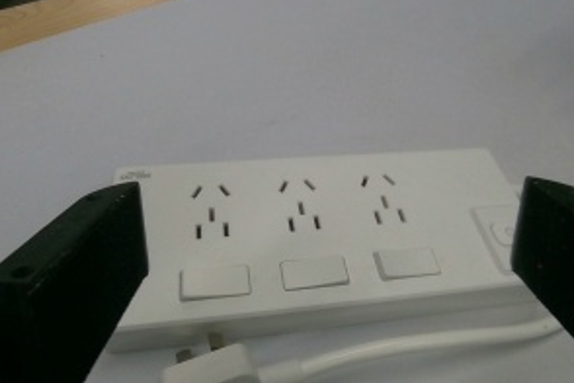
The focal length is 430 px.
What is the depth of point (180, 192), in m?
0.211
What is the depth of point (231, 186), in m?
0.216
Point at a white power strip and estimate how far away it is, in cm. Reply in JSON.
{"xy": [309, 243], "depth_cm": 19.8}
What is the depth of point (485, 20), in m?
0.400
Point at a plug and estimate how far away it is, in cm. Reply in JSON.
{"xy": [211, 382], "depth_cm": 14.6}
